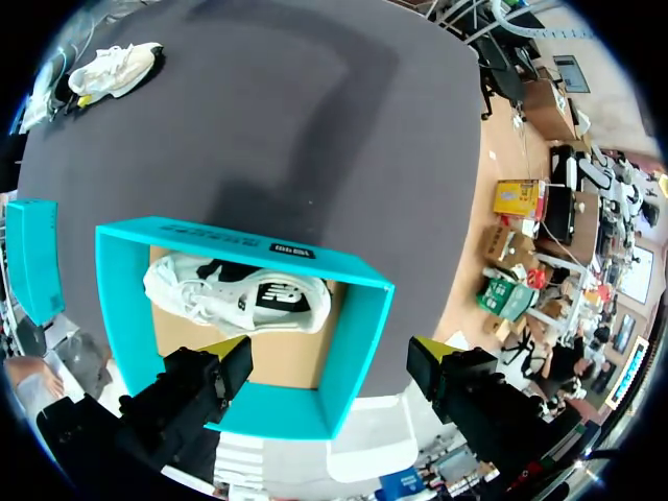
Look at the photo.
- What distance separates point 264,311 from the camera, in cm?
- 30.1 centimeters
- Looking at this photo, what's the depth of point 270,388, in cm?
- 37.1 centimeters
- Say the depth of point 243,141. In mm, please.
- 290 millimeters
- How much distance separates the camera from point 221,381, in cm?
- 7.0 centimeters
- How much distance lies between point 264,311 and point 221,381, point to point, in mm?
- 239 millimeters
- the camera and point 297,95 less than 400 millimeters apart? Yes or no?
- yes
